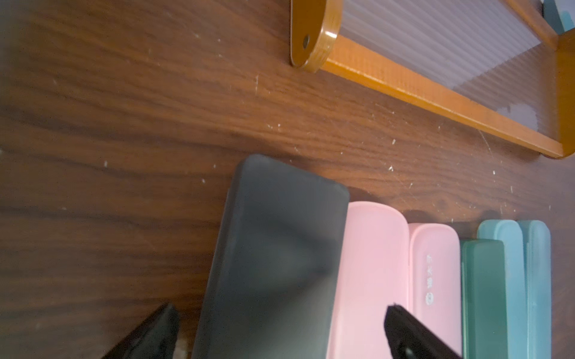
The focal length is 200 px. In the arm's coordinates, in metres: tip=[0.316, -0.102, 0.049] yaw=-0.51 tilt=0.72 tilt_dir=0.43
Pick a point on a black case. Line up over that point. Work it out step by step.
Black case: pixel (273, 248)
Where the gripper would land: (280, 300)
Gap right in the picture ≈ -0.003 m
Gap up in the picture ≈ 0.024 m
Picture right, in the arm's axes = (cos(yaw), sin(yaw)) = (cos(-0.51), sin(-0.51)) = (0.873, -0.488)
Picture up, in the arm's axes = (-sin(yaw), cos(yaw)) = (0.488, 0.873)
Move = gap right · picture right + gap up · picture up = -0.003 · (0.873, -0.488) + 0.024 · (0.488, 0.873) = (0.009, 0.022) m
Target = tip + move = (0.316, -0.102) + (0.009, 0.022) = (0.325, -0.080) m
Distance to move = √(0.009² + 0.022²) = 0.024 m
Already lined up (within 0.02 m)? 0.024 ≥ 0.02, so no
